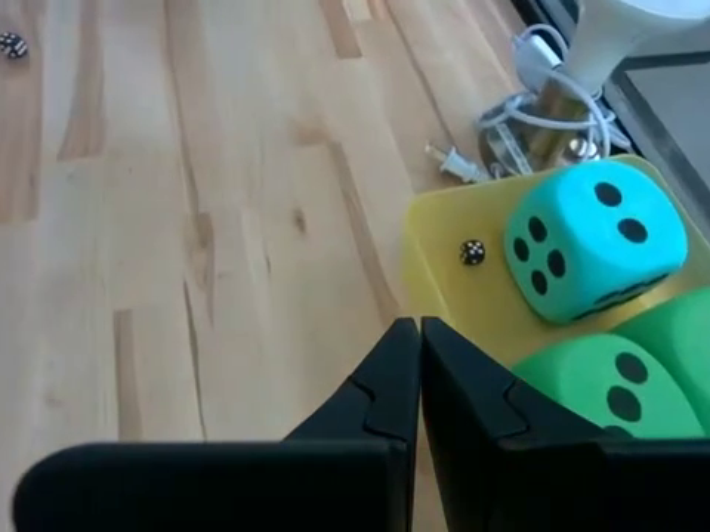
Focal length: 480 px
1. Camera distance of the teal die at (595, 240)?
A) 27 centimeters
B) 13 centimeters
A) 27 centimeters
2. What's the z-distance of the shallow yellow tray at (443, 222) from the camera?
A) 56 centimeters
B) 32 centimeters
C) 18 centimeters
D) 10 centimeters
B) 32 centimeters
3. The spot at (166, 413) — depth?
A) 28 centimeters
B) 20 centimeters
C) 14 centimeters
A) 28 centimeters
